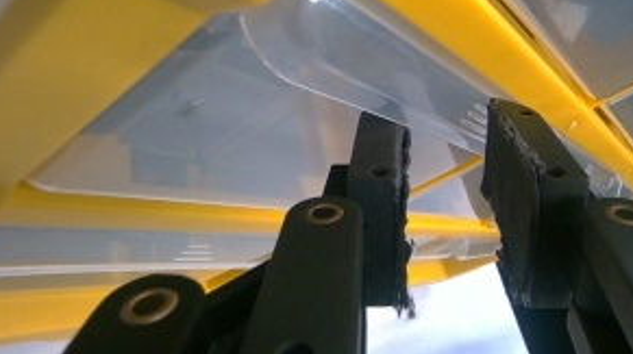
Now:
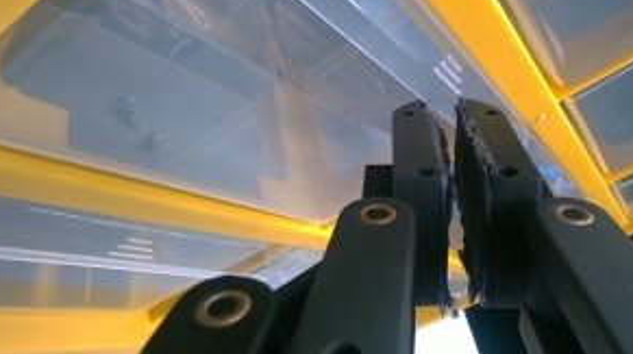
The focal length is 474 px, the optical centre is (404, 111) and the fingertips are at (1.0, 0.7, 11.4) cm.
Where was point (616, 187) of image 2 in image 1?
out of view
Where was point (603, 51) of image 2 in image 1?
out of view
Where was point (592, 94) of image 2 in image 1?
[625, 99]
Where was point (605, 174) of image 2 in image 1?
out of view
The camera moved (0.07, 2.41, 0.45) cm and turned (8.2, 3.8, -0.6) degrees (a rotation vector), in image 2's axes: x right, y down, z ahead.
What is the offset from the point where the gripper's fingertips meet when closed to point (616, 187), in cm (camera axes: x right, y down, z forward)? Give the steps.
Same point in image 1: out of view, so can't triangulate
Estimated depth ~ 26.3 cm
Right of the camera = (x - centre x) * depth / focal length = (616 - 404) * 26.3 / 474 = 11.8 cm
Down from the camera = (y - centre y) * depth / focal length = (187 - 111) * 26.3 / 474 = 4.2 cm
From the fingertips = (right, down, depth) - fingertips = (11.8, 4.2, 26.3) - (1.0, 0.7, 11.4) = (10.8, 3.5, 14.9) cm
Between the fingers? no
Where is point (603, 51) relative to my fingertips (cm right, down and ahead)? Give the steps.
Same point in image 1: out of view, so can't triangulate
Estimated depth ~ 14.2 cm
Right of the camera = (x - centre x) * depth / focal length = (603 - 404) * 14.2 / 474 = 6.0 cm
Down from the camera = (y - centre y) * depth / focal length = (51 - 111) * 14.2 / 474 = -1.8 cm
From the fingertips = (right, down, depth) - fingertips = (6.0, -1.8, 14.2) - (1.0, 0.7, 11.4) = (5.0, -2.5, 2.8) cm
Between the fingers? no
